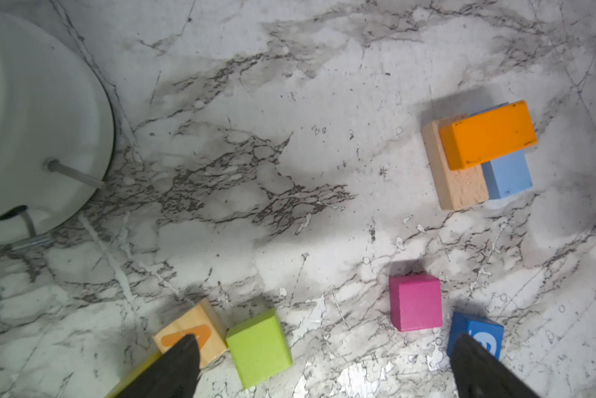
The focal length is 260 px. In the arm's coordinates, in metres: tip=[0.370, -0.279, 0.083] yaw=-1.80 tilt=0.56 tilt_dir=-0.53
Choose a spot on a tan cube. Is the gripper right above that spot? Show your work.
Tan cube: at (201, 324)
Where the gripper would land: (300, 293)
Error right in the image ~ -0.058 m
Error up in the image ~ -0.010 m
Image right, in the arm's axes = (cos(yaw), sin(yaw)) = (cos(-1.80), sin(-1.80)) = (-0.227, -0.974)
Image up, in the arm's axes = (-sin(yaw), cos(yaw)) = (0.974, -0.227)
Move = error right * image right + error up * image up = -0.058 * (-0.227, -0.974) + (-0.010) * (0.974, -0.227) = (0.003, 0.059) m
New position = tip + move = (0.370, -0.279) + (0.003, 0.059) = (0.373, -0.220) m
Distance to move = sqrt(0.003**2 + 0.059**2) = 0.059 m
Lined up (within 0.02 m)? 0.059 >= 0.02, so no
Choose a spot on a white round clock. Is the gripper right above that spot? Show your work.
White round clock: at (26, 112)
Where the gripper would land: (300, 293)
Error right in the image ~ -0.120 m
Error up in the image ~ 0.088 m
Image right, in the arm's axes = (cos(yaw), sin(yaw)) = (cos(-1.80), sin(-1.80)) = (-0.227, -0.974)
Image up, in the arm's axes = (-sin(yaw), cos(yaw)) = (0.974, -0.227)
Move = error right * image right + error up * image up = -0.120 * (-0.227, -0.974) + 0.088 * (0.974, -0.227) = (0.113, 0.097) m
New position = tip + move = (0.370, -0.279) + (0.113, 0.097) = (0.483, -0.182) m
Distance to move = sqrt(0.113**2 + 0.097**2) = 0.149 m
Lined up (within 0.02 m)? 0.149 >= 0.02, so no
